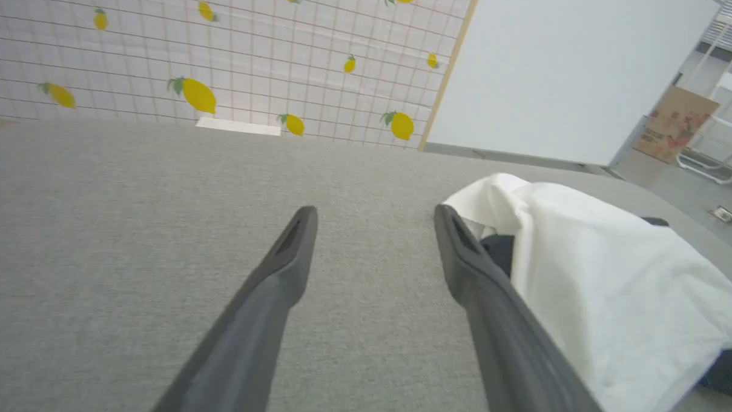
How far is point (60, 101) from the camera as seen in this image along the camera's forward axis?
72.6 cm

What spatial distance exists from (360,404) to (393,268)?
0.099 metres

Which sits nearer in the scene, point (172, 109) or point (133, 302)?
point (133, 302)

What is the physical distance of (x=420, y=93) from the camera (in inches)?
35.31

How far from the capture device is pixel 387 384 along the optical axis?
17.2cm

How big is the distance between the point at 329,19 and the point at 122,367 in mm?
805

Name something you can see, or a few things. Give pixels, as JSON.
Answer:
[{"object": "garment", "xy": [613, 290]}]

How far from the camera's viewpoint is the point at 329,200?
29.2 centimetres

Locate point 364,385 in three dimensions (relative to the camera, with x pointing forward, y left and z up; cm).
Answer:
(16.9, 0.1, -10.0)

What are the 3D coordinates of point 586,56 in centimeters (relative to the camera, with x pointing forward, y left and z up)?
(110.2, -84.7, 57.6)

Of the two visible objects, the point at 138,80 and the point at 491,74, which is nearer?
the point at 138,80

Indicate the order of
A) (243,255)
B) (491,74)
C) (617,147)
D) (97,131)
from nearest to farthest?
1. (243,255)
2. (97,131)
3. (491,74)
4. (617,147)

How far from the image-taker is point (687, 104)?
1954 millimetres

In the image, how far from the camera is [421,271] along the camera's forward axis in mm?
243

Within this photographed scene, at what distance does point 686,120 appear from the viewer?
2.005 m

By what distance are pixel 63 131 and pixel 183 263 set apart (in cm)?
26.9

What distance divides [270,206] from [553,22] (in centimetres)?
122.3

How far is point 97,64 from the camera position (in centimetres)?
69.2
